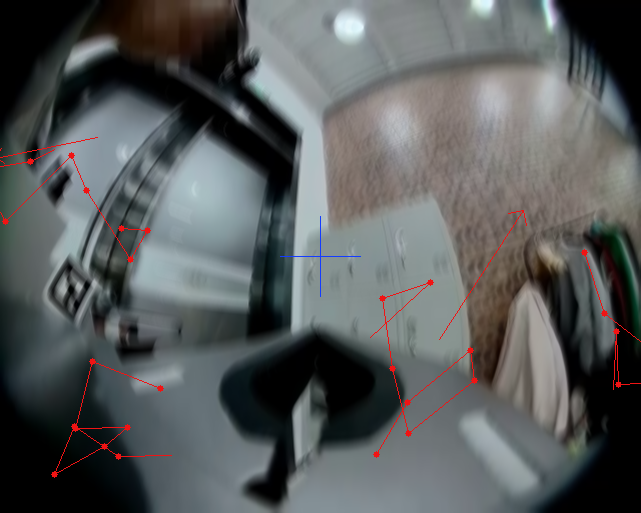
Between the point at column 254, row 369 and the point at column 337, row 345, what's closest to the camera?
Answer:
point at column 254, row 369
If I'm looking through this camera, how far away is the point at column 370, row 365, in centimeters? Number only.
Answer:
5.6
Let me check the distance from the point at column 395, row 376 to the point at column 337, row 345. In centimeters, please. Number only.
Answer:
3.9
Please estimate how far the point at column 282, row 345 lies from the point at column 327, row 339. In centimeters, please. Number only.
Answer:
3.0
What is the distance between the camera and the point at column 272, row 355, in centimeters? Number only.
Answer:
6.5
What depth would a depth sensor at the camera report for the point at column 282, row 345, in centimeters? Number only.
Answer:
7.6
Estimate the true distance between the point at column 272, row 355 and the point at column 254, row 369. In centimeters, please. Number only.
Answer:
1.4
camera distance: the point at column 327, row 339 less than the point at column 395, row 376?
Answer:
nope
